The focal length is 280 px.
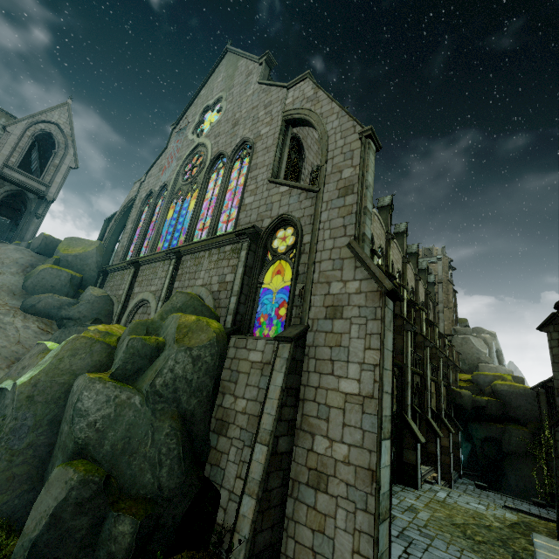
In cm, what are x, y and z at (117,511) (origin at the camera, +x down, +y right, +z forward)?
(515, -360, 620)

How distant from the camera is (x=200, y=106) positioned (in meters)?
23.8

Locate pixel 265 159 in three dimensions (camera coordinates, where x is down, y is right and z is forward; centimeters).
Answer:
(-634, -72, 1477)

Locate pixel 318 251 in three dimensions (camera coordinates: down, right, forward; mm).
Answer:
(-1044, 1430, 10281)

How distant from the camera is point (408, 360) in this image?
59.7 feet

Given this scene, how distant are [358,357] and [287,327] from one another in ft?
9.05

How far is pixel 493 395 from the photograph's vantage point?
33.4m

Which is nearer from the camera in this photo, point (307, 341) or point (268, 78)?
point (307, 341)

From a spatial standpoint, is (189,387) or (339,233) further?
(339,233)

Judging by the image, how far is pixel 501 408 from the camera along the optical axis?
32.0 meters

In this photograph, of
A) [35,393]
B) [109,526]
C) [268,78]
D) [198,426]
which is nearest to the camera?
[109,526]

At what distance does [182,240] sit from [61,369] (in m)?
55.7

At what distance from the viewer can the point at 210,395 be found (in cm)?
838

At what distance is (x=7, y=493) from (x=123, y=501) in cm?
350

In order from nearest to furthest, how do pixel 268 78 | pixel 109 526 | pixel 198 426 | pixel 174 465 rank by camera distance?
pixel 109 526 < pixel 174 465 < pixel 198 426 < pixel 268 78

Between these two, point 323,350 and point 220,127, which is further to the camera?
point 220,127

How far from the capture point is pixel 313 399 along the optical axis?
330 inches

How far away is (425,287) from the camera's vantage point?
4178 cm

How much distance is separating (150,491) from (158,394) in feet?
7.25

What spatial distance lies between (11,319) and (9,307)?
1.22m

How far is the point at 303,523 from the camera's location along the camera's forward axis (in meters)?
7.34

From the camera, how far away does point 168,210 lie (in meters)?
20.4

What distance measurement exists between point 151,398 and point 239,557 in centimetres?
432
